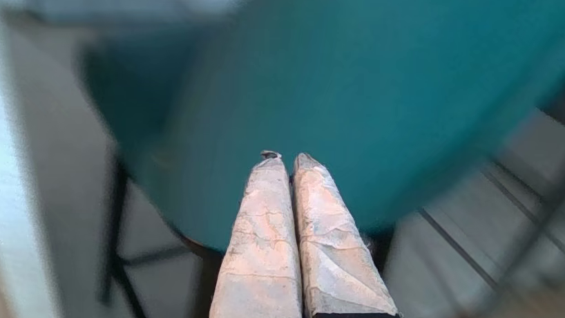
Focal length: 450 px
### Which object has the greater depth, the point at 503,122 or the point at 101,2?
the point at 101,2

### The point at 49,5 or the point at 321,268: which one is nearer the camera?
the point at 321,268

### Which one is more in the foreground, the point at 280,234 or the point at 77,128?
the point at 280,234

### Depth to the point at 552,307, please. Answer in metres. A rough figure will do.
1.3 m

